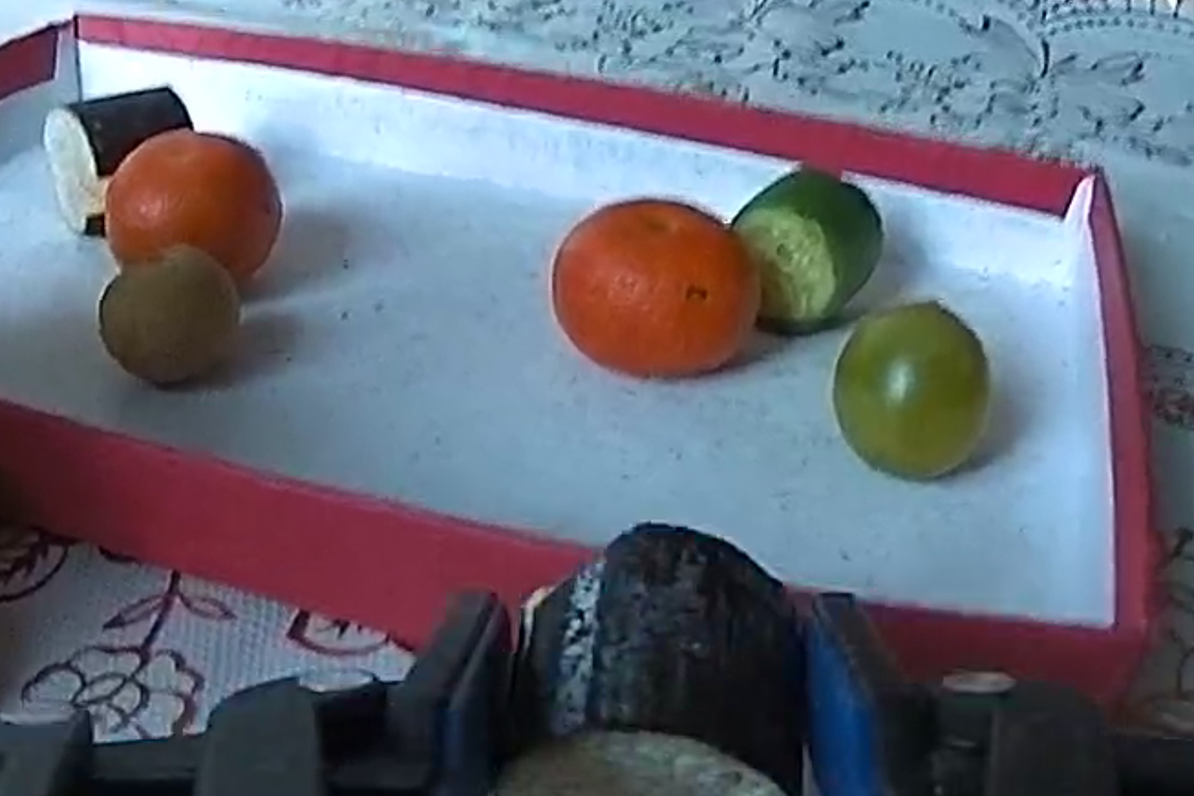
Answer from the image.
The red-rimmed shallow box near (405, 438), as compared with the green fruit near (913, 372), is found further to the left in the image.
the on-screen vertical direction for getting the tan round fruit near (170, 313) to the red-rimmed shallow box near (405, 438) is down
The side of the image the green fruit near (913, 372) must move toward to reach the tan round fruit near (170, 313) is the left.
